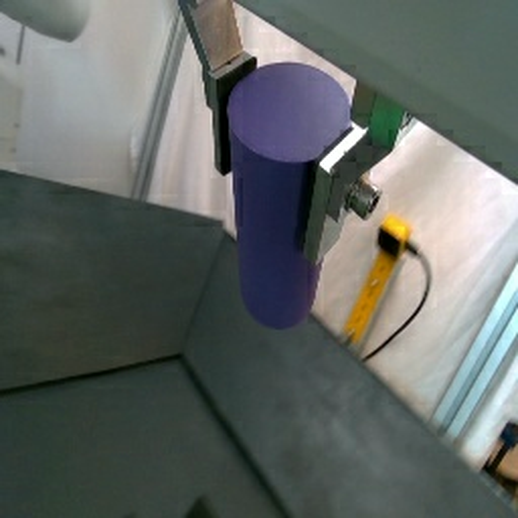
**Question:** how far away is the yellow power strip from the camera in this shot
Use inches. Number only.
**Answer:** 19.7

